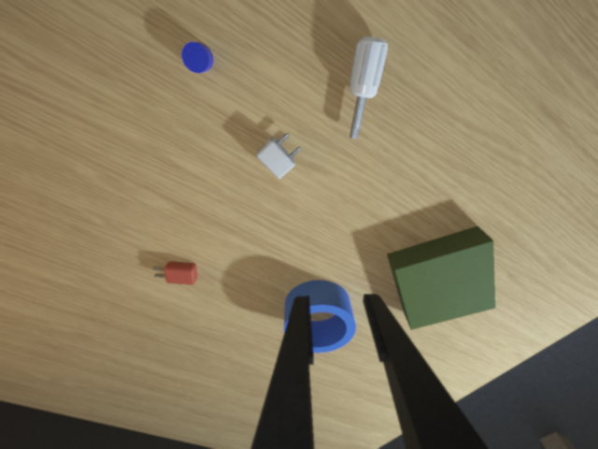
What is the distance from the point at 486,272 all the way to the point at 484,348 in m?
0.231

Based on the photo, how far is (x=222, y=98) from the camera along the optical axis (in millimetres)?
281

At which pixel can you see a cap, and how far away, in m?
[197,57], 0.247 m

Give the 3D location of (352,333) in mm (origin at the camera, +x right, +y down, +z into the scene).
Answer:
(77, 155, 399)

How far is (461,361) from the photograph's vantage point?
521mm

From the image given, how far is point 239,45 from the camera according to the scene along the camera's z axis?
0.258m

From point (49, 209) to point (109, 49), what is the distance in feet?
0.687

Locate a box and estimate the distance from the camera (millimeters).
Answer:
(445, 277), 365 millimeters

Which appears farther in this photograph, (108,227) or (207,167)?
(108,227)

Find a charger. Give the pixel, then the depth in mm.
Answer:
(277, 156), 292 mm

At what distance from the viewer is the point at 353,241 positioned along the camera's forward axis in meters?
0.375

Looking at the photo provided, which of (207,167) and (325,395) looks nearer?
(207,167)

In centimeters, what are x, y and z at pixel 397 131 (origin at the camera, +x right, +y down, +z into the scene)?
(10.6, -10.0, 30.1)

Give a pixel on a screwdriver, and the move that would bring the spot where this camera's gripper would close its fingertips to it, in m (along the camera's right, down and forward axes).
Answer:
(365, 75), offset (0.042, -0.166, 0.120)

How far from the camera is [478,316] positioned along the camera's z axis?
1.502 feet

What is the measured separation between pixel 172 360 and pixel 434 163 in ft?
1.729

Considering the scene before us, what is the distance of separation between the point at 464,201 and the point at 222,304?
367 mm

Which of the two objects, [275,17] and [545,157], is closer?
[275,17]

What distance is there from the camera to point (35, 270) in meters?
0.389

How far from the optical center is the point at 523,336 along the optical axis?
487mm

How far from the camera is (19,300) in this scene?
41.8cm
